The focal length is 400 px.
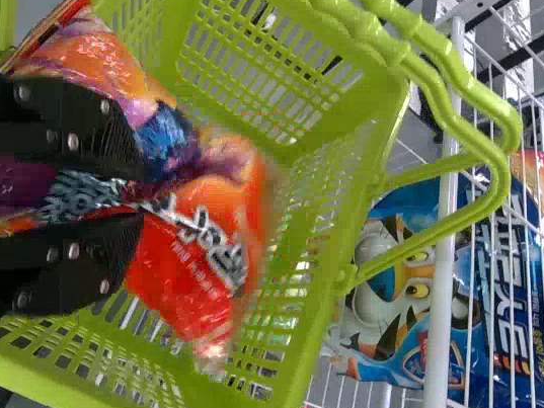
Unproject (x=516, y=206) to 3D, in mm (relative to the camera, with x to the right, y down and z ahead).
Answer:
(247, 2, 397)

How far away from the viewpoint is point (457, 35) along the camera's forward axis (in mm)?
360

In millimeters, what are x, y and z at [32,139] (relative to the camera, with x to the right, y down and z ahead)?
(-68, -18, 113)

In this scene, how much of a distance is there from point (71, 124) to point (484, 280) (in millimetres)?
379

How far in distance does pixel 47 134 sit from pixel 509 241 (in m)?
0.406

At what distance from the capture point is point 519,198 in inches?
15.75

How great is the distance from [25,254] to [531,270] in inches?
16.25

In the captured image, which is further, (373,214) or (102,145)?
(373,214)

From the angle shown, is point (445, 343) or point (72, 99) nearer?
point (72, 99)

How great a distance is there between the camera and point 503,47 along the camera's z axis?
2818 millimetres

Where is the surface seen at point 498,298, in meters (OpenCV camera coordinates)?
(0.211, 0.088, 0.368)

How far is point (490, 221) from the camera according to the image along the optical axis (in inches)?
15.73

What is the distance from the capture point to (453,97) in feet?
1.025

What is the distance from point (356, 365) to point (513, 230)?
22.5cm

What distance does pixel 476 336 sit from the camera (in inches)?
14.21

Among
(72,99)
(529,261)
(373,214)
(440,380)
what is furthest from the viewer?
(373,214)

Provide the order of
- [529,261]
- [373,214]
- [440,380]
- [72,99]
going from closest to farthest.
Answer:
[72,99]
[440,380]
[529,261]
[373,214]

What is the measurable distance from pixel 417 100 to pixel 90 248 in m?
2.190

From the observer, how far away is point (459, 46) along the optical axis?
0.352 m

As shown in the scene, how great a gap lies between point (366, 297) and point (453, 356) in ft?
0.347

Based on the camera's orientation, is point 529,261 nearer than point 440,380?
No

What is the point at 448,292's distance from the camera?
0.788 ft

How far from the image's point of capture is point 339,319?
0.453 m
